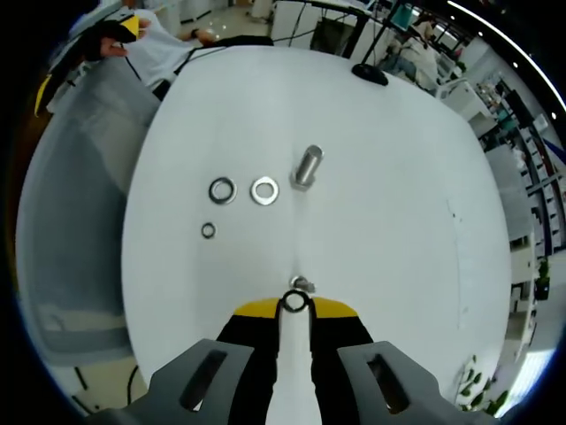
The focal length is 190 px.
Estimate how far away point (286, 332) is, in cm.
18.6
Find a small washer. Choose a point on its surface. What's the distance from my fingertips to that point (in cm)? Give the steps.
Where the fingertips would meet: at (295, 302), depth ≈ 12.5 cm
Small washer: at (266, 181), depth ≈ 23.0 cm
Forward = object depth - fingertip depth = 23.0 - 12.5 = 10.5 cm
Right of the fingertips ≈ -3.3 cm
Down from the fingertips ≈ -10.6 cm
Straight-line distance = √(forward² + right² + down²) = √(10.5² + (-3.3)² + (-10.6)²) = 15.3 cm
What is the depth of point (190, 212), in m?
0.20
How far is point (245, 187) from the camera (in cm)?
22.4
